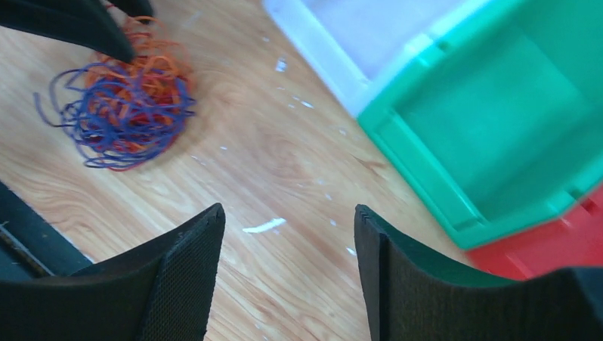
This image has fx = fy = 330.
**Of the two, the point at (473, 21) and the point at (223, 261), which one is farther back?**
The point at (223, 261)

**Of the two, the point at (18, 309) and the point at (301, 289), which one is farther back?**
The point at (301, 289)

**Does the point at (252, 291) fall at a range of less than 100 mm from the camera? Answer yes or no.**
No

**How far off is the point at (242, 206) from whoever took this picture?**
265 mm

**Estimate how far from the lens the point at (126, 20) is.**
272 mm

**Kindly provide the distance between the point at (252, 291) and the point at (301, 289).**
39 mm

